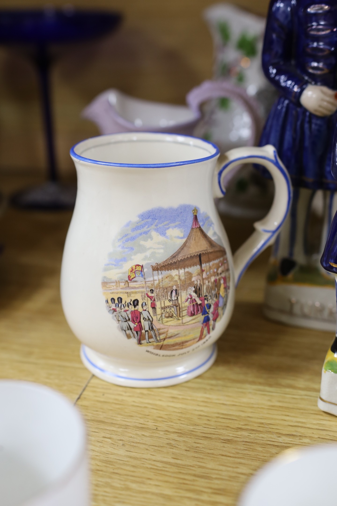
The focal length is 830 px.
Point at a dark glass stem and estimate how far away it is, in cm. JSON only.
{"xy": [46, 106], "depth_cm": 68.7}
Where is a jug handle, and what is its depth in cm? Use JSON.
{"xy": [277, 206], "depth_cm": 43.2}
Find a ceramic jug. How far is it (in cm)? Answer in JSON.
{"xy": [155, 253], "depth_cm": 38.5}
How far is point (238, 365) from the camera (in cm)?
43.4
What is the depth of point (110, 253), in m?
0.39
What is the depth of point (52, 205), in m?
0.68
